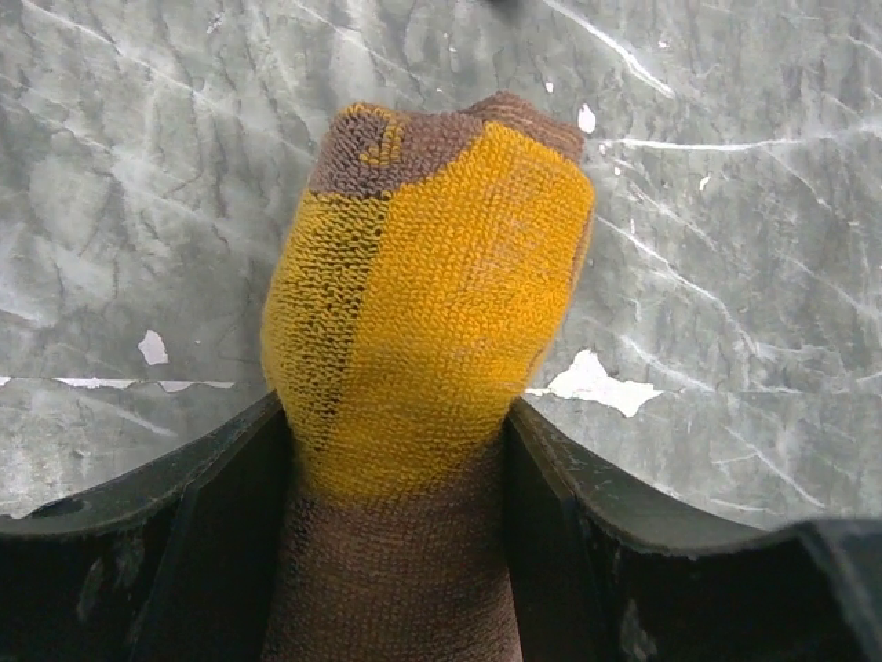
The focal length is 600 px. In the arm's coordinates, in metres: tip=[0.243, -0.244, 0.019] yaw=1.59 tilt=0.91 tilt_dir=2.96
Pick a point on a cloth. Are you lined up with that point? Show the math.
Cloth: at (427, 269)
Spot straight below the gripper: (395, 404)
Error right in the image ≈ -0.003 m
Error up in the image ≈ 0.029 m
Image right, in the arm's axes = (cos(yaw), sin(yaw)) = (cos(1.59), sin(1.59)) = (-0.019, 1.000)
Image up, in the arm's axes = (-sin(yaw), cos(yaw)) = (-1.000, -0.019)
Move = error right × image right + error up × image up = -0.003 × (-0.019, 1.000) + 0.029 × (-1.000, -0.019) = (-0.029, -0.004) m
New position = tip + move = (0.243, -0.244) + (-0.029, -0.004) = (0.214, -0.248) m
Distance to move = √((-0.029)² + (-0.004)²) = 0.029 m
Lined up (within 0.02 m)? 0.029 ≥ 0.02, so no
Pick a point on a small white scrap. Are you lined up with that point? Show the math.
Small white scrap: at (582, 382)
Spot straight below the gripper: (395, 404)
Error right in the image ≈ 0.063 m
Error up in the image ≈ 0.003 m
Image right, in the arm's axes = (cos(yaw), sin(yaw)) = (cos(1.59), sin(1.59)) = (-0.019, 1.000)
Image up, in the arm's axes = (-sin(yaw), cos(yaw)) = (-1.000, -0.019)
Move = error right × image right + error up × image up = 0.063 × (-0.019, 1.000) + 0.003 × (-1.000, -0.019) = (-0.004, 0.063) m
New position = tip + move = (0.243, -0.244) + (-0.004, 0.063) = (0.239, -0.181) m
Distance to move = √((-0.004)² + 0.063²) = 0.063 m
Lined up (within 0.02 m)? 0.063 ≥ 0.02, so no
